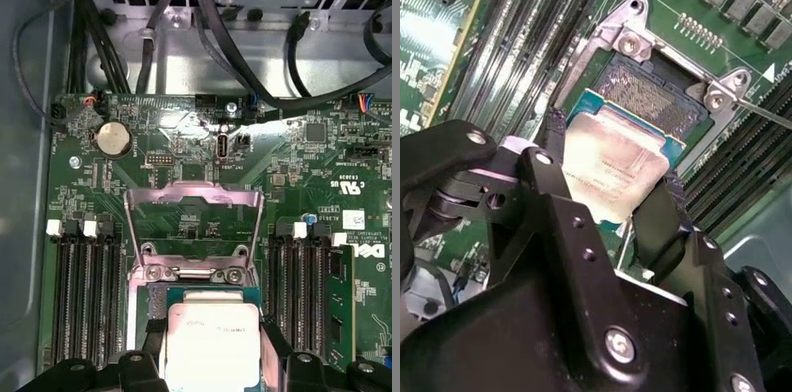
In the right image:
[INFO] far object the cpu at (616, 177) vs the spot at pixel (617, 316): The cpu at (616, 177).
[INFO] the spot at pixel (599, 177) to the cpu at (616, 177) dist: 0.3 inches.
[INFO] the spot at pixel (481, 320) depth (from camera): 2.4 inches.
